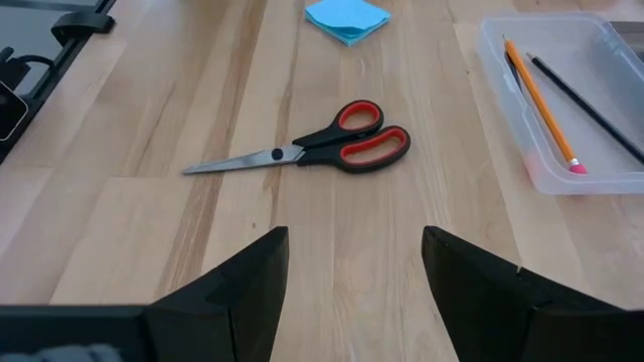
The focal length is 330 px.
> If you listed the objects in the order a Hebrew reader scans a line, which comes first, the orange pencil at <567, 149> or the scissors at <325, 147>?
A. the orange pencil
B. the scissors
A
> With x growing to the right, is centre_x minus the dark pencil at <614, 134>'s x greater than zero?
A. yes
B. no
B
> Would it be false to say the scissors at <325, 147> is to the right of the orange pencil at <567, 149> from the camera's view?
A. yes
B. no
A
